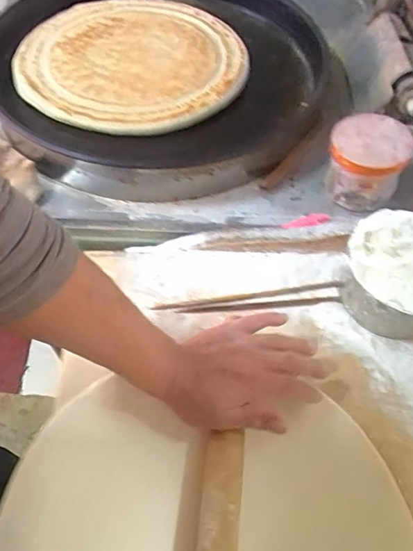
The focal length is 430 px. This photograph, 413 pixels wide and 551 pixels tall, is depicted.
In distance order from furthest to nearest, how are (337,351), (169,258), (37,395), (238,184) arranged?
(37,395) > (238,184) > (169,258) > (337,351)

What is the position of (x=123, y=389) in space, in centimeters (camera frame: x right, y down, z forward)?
(-8.7, 11.9, 43.8)

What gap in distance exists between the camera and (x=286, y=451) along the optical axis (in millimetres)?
411

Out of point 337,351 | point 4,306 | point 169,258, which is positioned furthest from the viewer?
point 169,258

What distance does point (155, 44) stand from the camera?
0.75 m

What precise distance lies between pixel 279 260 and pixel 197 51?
42.5 cm

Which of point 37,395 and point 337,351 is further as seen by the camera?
point 37,395

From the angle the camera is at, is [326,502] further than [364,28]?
No

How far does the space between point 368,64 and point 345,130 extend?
24.8cm

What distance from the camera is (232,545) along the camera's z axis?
346 mm

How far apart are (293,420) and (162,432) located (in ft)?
0.43

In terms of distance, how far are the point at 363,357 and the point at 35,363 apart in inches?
41.79

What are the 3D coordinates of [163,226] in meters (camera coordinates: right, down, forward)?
(-0.059, -0.066, 0.585)

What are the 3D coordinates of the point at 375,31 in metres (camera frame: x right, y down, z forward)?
(0.266, -0.383, 0.705)

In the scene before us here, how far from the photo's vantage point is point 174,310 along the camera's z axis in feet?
1.67

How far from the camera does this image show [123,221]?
586 mm

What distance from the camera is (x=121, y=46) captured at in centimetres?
73.8

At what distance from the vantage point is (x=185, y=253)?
553mm

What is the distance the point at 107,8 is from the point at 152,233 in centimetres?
48.4

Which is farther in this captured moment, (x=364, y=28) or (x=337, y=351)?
(x=364, y=28)

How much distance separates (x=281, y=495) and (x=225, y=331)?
0.538 ft

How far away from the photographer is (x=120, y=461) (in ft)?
1.36

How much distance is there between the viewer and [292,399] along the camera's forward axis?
1.351 ft
